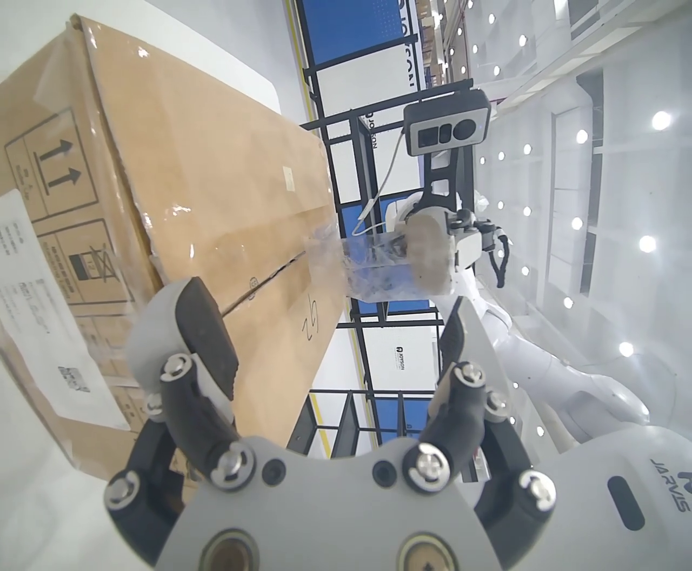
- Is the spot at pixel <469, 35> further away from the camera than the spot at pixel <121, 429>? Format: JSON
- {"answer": true}
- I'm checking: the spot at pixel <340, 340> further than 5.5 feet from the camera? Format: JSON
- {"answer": true}
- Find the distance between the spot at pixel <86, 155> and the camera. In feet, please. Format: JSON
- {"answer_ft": 0.3}
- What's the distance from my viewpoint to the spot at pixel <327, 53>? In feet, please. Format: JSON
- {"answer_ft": 8.0}
